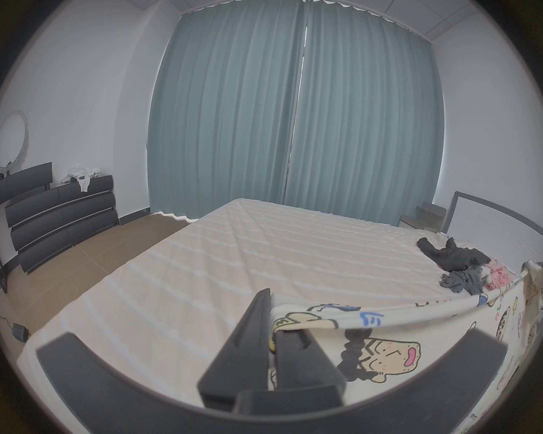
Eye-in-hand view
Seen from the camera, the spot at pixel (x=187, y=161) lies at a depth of 1360 mm.
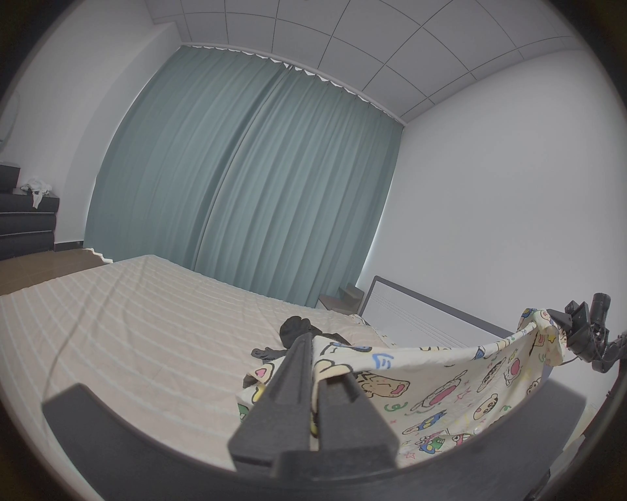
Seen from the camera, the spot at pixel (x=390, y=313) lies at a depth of 1223 mm.
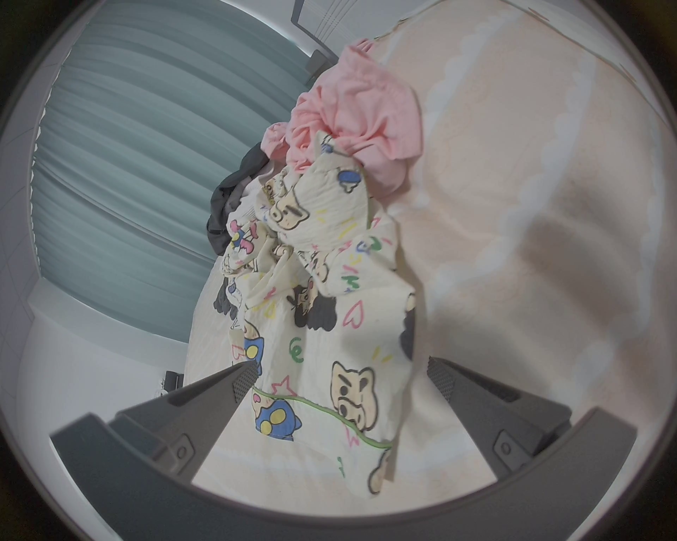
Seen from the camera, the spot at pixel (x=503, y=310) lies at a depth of 66 mm.
